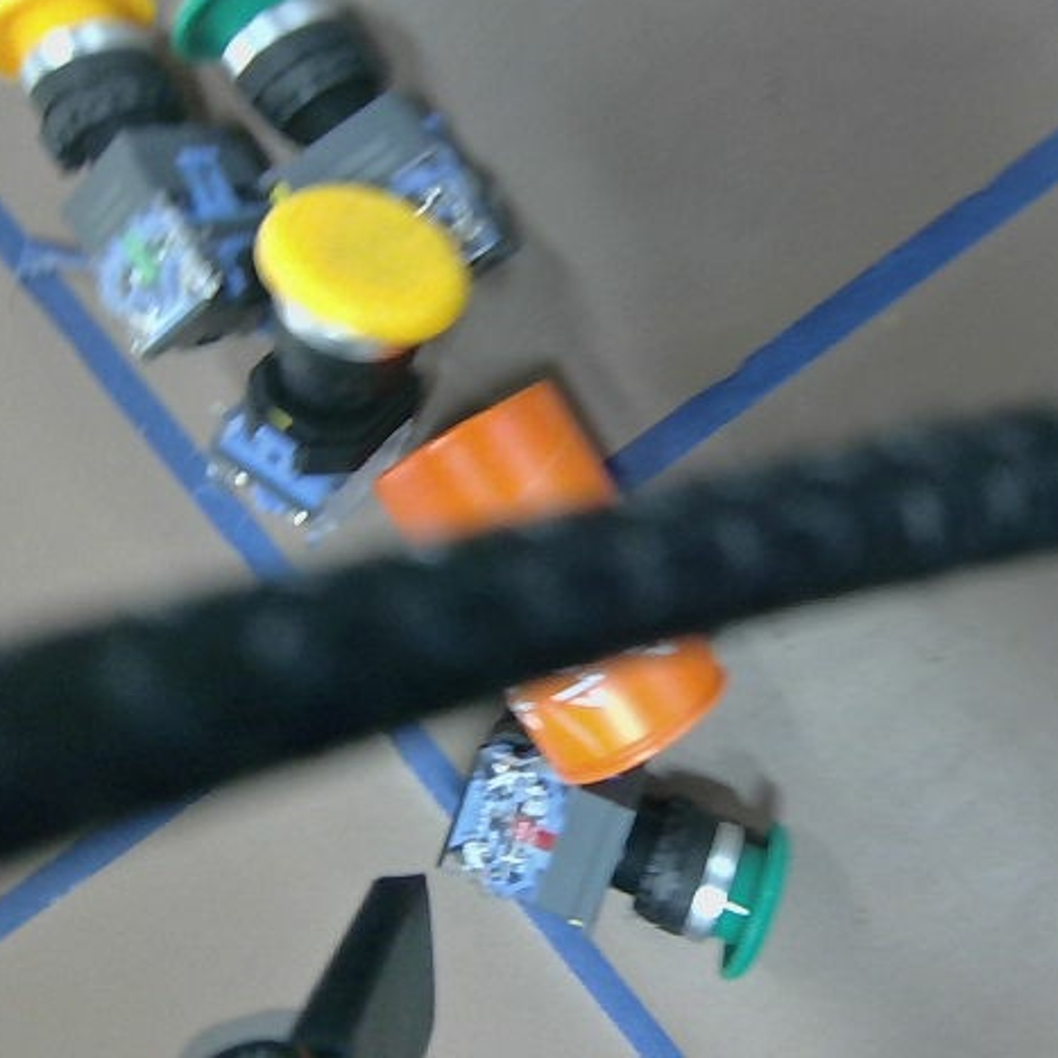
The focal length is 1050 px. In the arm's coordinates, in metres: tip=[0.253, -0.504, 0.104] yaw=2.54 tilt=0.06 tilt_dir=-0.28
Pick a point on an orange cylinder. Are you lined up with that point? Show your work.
Orange cylinder: pixel (522, 463)
Where the gripper would land: (738, 687)
Gap right in the picture ≈ -0.045 m
Gap up in the picture ≈ 0.062 m
Picture right, in the arm's axes = (cos(yaw), sin(yaw)) = (cos(2.54), sin(2.54)) = (-0.824, 0.566)
Picture up, in the arm's axes = (-sin(yaw), cos(yaw)) = (-0.566, -0.824)
Move = gap right × picture right + gap up × picture up = -0.045 × (-0.824, 0.566) + 0.062 × (-0.566, -0.824) = (0.002, -0.077) m
Target = tip + move = (0.253, -0.504) + (0.002, -0.077) = (0.255, -0.581) m
Distance to move = √(0.002² + (-0.077)²) = 0.077 m
Lined up (within 0.02 m)? 0.077 ≥ 0.02, so no
